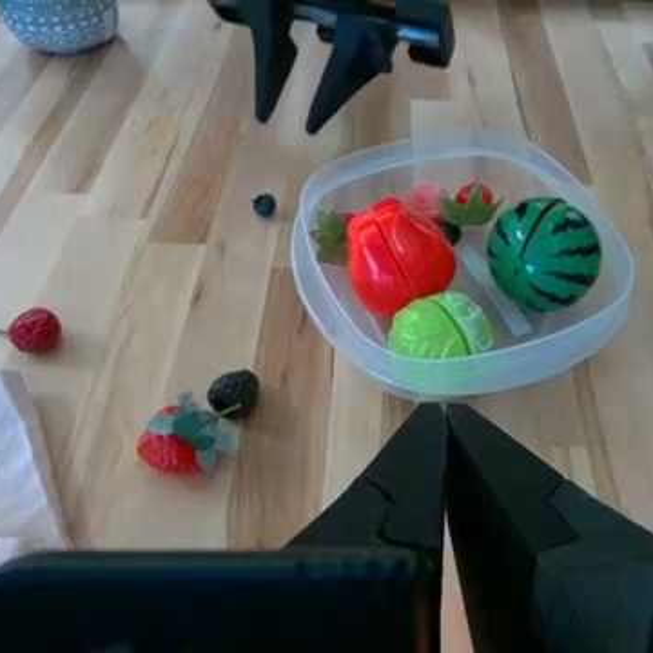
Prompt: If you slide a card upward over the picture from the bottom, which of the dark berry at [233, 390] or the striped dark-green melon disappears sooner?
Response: the dark berry

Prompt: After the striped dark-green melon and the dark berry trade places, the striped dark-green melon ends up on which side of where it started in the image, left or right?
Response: left

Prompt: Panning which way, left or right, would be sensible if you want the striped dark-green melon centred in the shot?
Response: right

